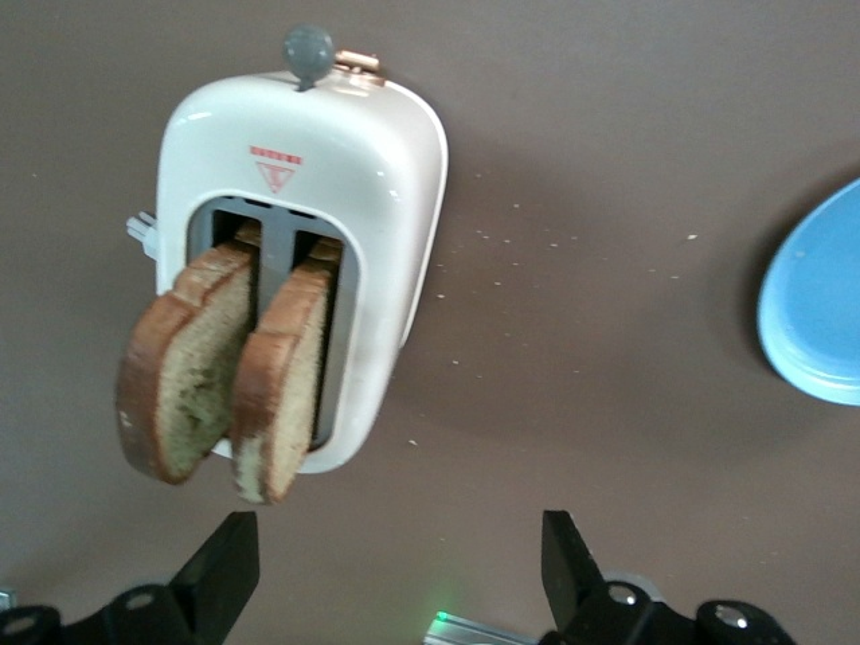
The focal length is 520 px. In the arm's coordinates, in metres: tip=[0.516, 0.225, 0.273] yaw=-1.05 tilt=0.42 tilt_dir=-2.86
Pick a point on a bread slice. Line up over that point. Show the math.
Bread slice: at (276, 390)
Where the gripper would land: (457, 235)
Offset right in the picture ≈ -0.061 m
Offset up in the picture ≈ 0.008 m (measured parallel to the ground, though from here the point appears below the landing spot)
Picture right, in the arm's axes = (cos(yaw), sin(yaw)) = (cos(-1.05), sin(-1.05)) = (0.498, -0.867)
Picture up, in the arm's axes = (-sin(yaw), cos(yaw)) = (0.867, 0.498)
Move = offset right × picture right + offset up × picture up = -0.061 × (0.498, -0.867) + 0.008 × (0.867, 0.498) = (-0.023, 0.057) m
Goal = tip + move = (0.516, 0.225) + (-0.023, 0.057) = (0.493, 0.282) m
Length of the move = √((-0.023)² + 0.057²) = 0.061 m
Already lined up (within 0.02 m)? 0.061 ≥ 0.02, so no
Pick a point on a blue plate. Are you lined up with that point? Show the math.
Blue plate: at (810, 289)
Where the gripper would land: (457, 235)
Offset right in the picture ≈ 0.272 m
Offset up in the picture ≈ -0.038 m
Picture right, in the arm's axes = (cos(yaw), sin(yaw)) = (cos(-1.05), sin(-1.05)) = (0.498, -0.867)
Picture up, in the arm's axes = (-sin(yaw), cos(yaw)) = (0.867, 0.498)
Move = offset right × picture right + offset up × picture up = 0.272 × (0.498, -0.867) + (-0.038) × (0.867, 0.498) = (0.103, -0.255) m
Goal = tip + move = (0.516, 0.225) + (0.103, -0.255) = (0.619, -0.030) m
Length of the move = √(0.103² + (-0.255)²) = 0.275 m
Lined up (within 0.02 m)? 0.275 ≥ 0.02, so no
